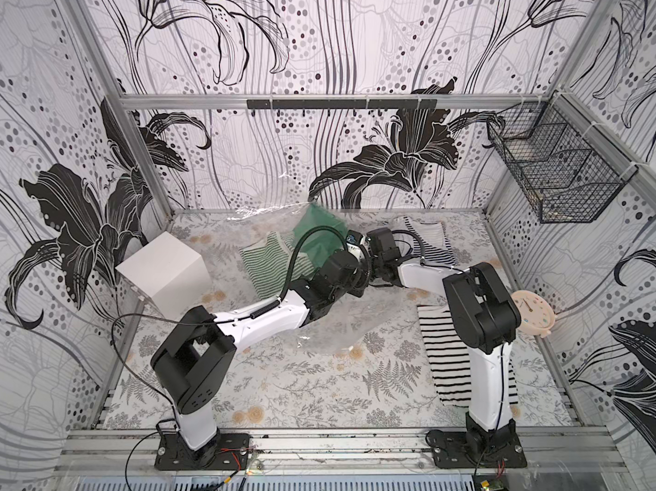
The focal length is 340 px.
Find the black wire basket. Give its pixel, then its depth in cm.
(565, 160), 91.0 cm
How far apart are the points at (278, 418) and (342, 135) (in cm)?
80.7
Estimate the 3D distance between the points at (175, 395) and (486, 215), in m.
1.186
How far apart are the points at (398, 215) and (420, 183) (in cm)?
13.5
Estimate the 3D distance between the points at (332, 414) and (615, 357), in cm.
65.3
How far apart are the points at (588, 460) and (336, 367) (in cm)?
58.1
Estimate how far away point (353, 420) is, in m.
0.797
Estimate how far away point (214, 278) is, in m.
1.043
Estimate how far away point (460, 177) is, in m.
1.174
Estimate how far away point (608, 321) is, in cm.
77.9
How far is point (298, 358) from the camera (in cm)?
89.2
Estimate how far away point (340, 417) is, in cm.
80.0
